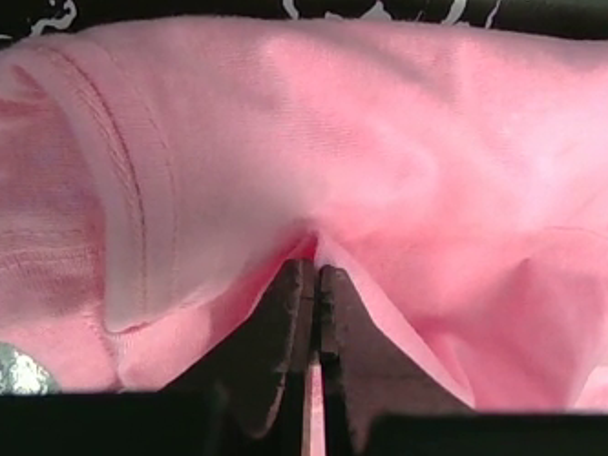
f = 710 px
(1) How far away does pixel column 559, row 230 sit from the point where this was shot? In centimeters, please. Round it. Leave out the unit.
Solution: 23
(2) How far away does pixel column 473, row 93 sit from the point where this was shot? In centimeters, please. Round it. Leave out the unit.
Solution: 15
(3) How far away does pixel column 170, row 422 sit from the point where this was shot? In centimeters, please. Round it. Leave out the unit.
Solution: 4
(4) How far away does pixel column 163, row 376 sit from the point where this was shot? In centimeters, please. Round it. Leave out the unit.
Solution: 18
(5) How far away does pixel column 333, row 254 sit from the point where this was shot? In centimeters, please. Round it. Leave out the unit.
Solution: 16
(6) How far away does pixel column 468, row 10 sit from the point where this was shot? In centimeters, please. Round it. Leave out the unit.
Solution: 16
